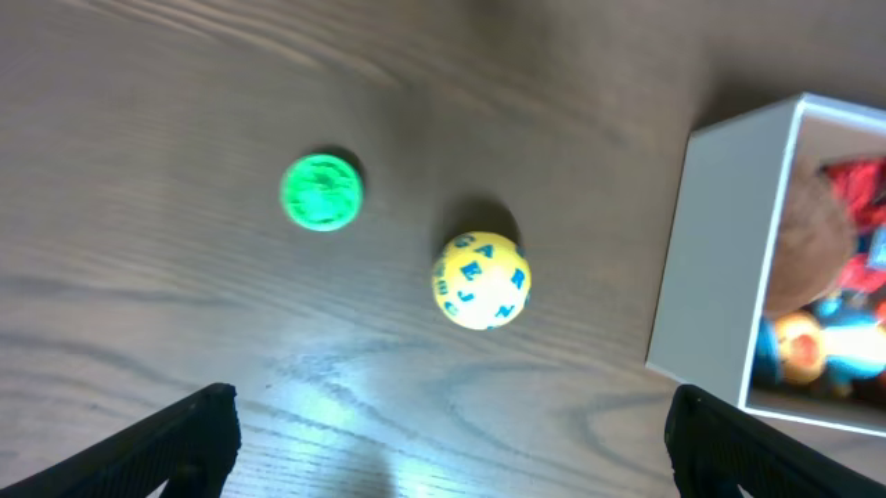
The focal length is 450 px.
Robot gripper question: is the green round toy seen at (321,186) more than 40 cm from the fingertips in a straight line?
no

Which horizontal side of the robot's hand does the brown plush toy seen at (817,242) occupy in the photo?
right

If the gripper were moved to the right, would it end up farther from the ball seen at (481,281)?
no

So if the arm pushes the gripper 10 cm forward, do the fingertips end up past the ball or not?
no

